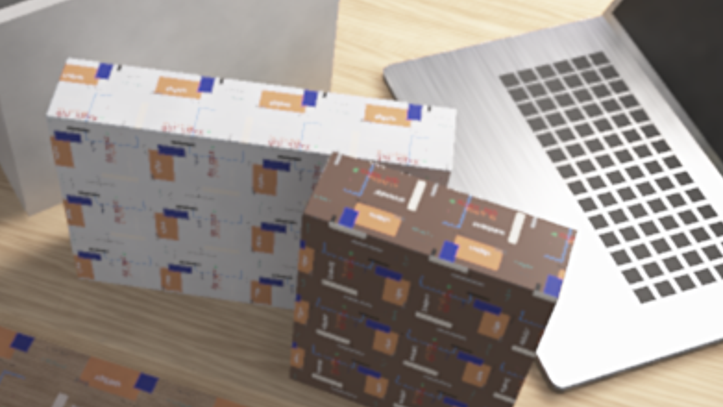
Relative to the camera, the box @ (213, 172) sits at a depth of 766 mm.
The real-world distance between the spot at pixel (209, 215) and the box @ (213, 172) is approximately 51 mm.
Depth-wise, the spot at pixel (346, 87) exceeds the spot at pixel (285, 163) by 297 mm.
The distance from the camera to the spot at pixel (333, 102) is 765 mm.
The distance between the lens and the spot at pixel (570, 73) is 1067 mm.
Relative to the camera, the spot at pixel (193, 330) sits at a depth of 877 mm.
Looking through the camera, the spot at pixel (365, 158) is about 738 mm away.
